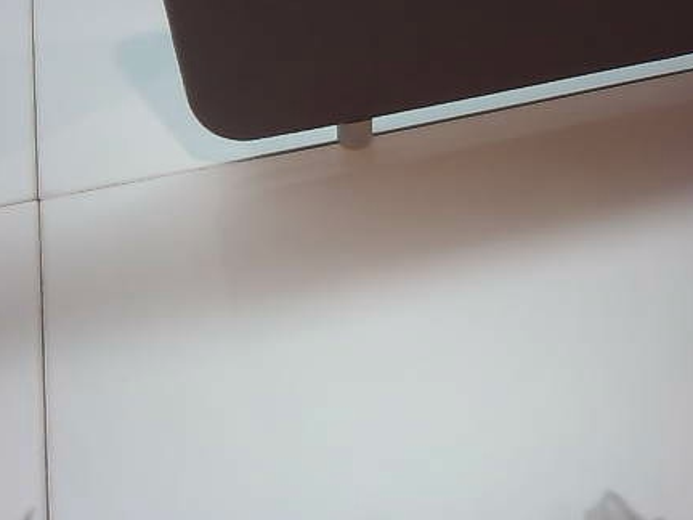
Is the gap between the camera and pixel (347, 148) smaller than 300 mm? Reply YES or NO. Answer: NO.
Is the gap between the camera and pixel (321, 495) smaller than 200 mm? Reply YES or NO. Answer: NO.
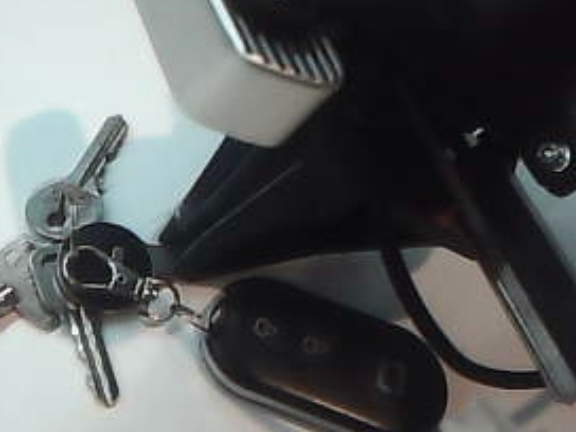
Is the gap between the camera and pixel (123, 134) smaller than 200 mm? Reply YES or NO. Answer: NO.
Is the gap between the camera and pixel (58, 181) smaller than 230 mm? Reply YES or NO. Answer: NO.
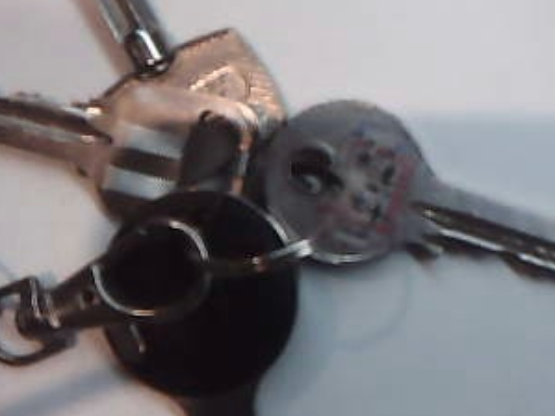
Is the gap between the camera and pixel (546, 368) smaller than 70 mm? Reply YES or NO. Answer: NO.
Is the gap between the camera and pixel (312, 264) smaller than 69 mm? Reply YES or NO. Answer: NO.
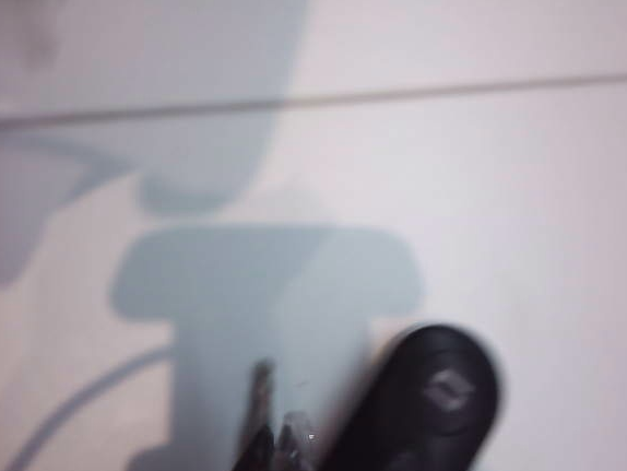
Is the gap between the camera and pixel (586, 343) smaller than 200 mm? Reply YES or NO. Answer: YES.
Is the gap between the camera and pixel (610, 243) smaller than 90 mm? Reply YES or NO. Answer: NO.
